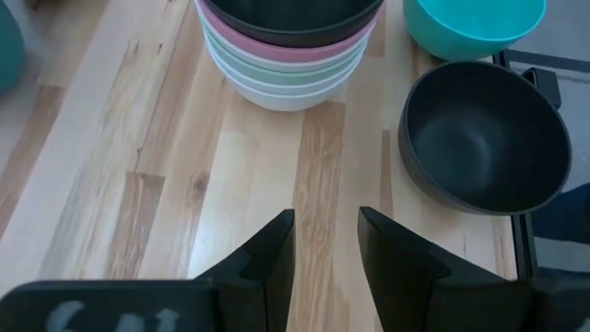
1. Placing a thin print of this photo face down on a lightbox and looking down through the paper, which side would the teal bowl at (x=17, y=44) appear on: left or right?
right
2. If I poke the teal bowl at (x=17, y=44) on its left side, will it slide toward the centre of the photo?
yes
